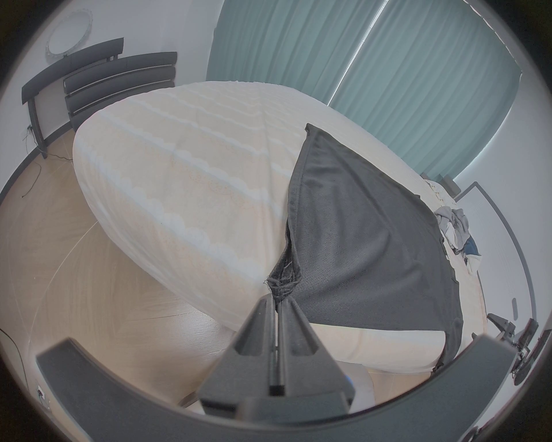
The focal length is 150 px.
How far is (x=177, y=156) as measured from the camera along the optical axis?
0.527 ft

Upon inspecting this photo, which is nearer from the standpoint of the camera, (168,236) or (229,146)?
(168,236)

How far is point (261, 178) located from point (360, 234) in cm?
15.9

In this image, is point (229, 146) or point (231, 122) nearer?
point (229, 146)

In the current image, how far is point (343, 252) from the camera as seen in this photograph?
165 mm

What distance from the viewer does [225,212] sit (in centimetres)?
14.6

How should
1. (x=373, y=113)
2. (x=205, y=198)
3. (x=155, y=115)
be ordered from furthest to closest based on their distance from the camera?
1. (x=373, y=113)
2. (x=155, y=115)
3. (x=205, y=198)

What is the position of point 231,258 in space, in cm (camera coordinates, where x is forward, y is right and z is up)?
(12.8, -4.0, -3.4)

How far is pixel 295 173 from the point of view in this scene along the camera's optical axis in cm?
21.9

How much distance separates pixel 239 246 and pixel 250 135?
0.679 ft

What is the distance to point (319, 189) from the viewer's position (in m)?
0.219

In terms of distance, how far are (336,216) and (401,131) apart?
1.768 meters

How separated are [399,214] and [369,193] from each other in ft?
0.318

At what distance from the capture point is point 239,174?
179 mm

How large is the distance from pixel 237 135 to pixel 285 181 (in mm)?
122

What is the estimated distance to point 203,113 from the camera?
250 millimetres

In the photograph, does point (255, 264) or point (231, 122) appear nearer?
point (255, 264)

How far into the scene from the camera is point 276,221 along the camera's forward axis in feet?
0.529

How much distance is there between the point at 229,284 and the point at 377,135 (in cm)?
185.3

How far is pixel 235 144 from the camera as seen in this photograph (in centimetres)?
21.3

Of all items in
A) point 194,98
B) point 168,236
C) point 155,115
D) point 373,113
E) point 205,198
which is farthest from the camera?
point 373,113

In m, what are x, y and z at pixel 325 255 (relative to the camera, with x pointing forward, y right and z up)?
(0.155, 0.054, -0.037)

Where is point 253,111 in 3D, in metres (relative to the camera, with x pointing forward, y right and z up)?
(0.324, -0.056, 0.277)
